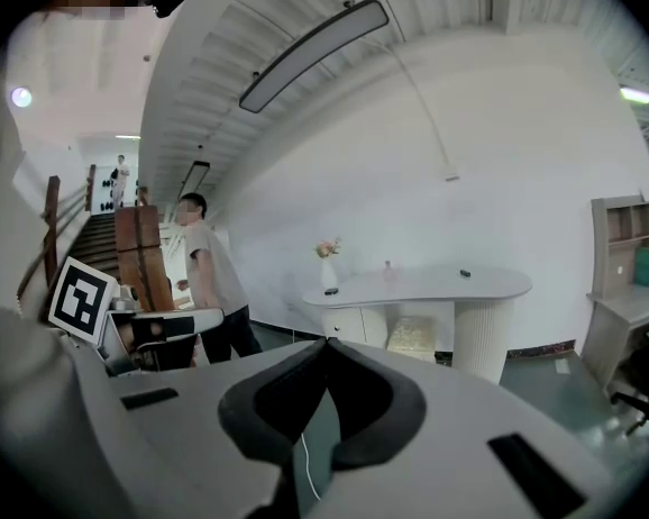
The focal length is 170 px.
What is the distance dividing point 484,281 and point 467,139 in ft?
2.845

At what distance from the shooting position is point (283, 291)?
77.61 inches

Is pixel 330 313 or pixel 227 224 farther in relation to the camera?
pixel 227 224

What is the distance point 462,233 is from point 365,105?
118.3 cm

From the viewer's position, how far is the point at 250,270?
2.343 m

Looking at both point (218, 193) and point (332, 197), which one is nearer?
point (332, 197)

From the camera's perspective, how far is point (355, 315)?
0.811 meters

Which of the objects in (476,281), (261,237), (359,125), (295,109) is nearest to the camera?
(476,281)

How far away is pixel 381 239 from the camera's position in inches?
46.91

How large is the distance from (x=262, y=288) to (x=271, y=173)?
1.471m

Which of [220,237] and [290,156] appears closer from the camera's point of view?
[290,156]

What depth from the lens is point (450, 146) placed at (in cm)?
78.0

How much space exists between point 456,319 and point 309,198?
4.659 ft

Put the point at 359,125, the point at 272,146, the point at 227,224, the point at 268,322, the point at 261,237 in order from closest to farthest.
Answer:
the point at 359,125, the point at 272,146, the point at 261,237, the point at 268,322, the point at 227,224

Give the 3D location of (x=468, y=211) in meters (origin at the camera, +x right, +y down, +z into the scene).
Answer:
(0.870, -0.285, 0.811)

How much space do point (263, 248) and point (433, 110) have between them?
214.3 cm

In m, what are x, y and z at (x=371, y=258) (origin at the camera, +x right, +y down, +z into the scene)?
(0.356, -0.003, 1.267)

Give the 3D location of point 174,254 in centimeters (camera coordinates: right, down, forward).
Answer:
(-271.5, -7.6, 251.1)

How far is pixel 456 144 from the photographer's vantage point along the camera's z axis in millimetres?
756

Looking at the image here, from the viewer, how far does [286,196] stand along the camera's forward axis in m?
1.663

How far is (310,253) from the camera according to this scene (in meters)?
1.615

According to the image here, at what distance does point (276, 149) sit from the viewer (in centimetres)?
164.5

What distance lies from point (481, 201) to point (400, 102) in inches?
34.54
